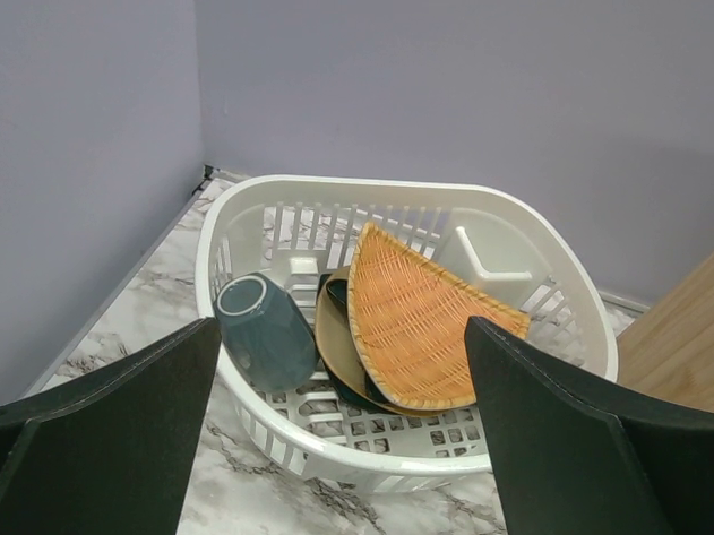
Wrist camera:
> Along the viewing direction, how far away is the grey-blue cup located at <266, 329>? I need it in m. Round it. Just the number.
0.39
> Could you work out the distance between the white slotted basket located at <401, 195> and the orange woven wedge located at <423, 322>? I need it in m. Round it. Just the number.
0.15
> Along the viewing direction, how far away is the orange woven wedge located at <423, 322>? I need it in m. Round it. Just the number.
0.51
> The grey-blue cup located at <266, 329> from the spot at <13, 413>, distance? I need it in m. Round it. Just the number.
0.32
